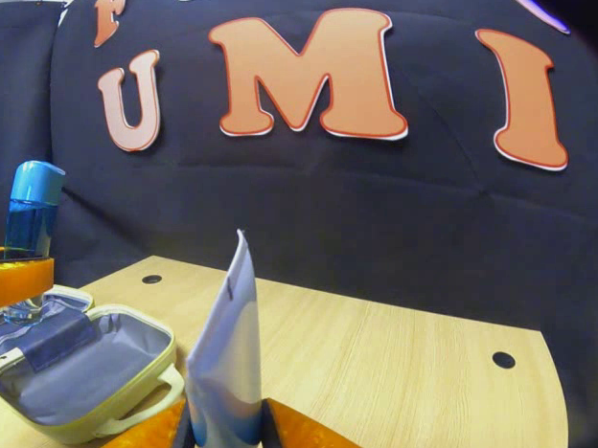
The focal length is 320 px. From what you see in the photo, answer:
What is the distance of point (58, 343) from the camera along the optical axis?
357mm

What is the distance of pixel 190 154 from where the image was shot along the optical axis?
665 millimetres

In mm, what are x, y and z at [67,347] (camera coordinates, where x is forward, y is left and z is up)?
(371, 385, -231)

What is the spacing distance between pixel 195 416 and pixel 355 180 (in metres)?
0.522

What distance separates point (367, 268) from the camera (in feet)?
2.029

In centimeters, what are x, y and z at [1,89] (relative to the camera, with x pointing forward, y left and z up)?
(55.5, 89.2, 58.6)

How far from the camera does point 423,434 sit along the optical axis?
297 mm

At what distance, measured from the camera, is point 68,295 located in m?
0.490

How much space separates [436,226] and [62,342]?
701 millimetres

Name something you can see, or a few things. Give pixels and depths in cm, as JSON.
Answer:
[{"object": "counter", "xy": [391, 369], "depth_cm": 43.6}, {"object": "tube", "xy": [225, 369], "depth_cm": 8.9}]

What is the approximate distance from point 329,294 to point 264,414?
1.881ft

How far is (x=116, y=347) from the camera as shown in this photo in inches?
16.82

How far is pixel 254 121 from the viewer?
582 millimetres

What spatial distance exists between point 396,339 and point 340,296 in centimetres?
18.5

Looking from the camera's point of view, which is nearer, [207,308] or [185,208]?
[207,308]

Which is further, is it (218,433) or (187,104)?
(187,104)

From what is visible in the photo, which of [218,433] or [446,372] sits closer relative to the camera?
[218,433]

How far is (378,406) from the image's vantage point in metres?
0.355
